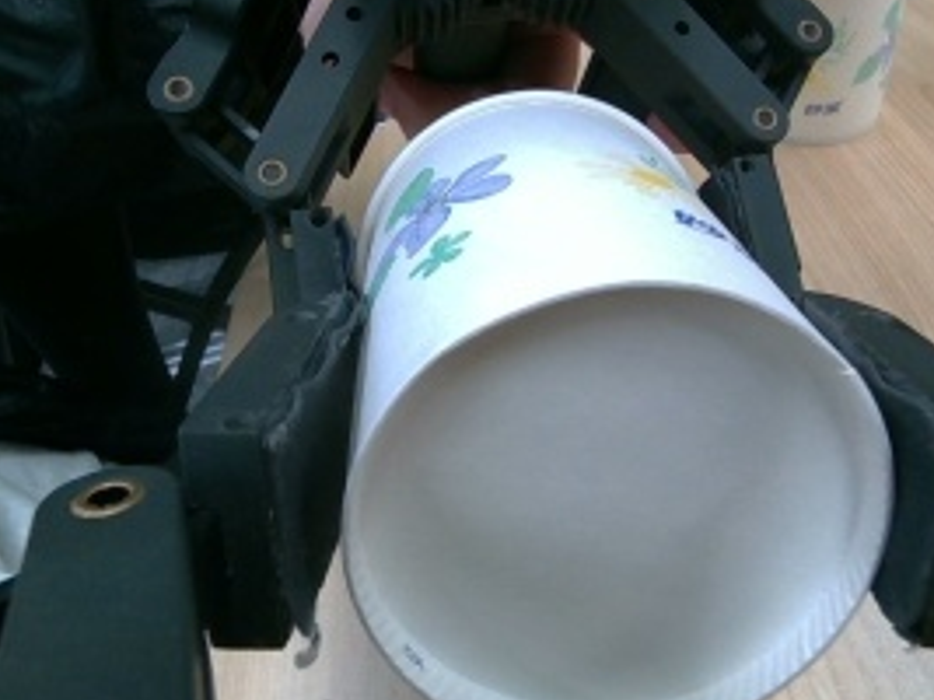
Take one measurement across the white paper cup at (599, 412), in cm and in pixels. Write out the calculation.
Physical size ≈ 5.0 cm
Opposite edges: (359, 397), (883, 431)
Apparent size = √((883 − 359)² + (431 − 397)²) = 525 px
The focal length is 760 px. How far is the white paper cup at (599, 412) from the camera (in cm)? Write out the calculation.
Distance from the camera = focal length × physical size ÷ apparent size = 760 × 5.0 ÷ 525 = 7.2 cm
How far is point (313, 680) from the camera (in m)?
0.228
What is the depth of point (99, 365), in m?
0.410
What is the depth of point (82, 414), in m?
0.383
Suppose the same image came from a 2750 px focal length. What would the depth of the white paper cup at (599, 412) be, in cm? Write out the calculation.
Distance from the camera = focal length × physical size ÷ apparent size = 2750 × 5.0 ÷ 525 = 26.2 cm
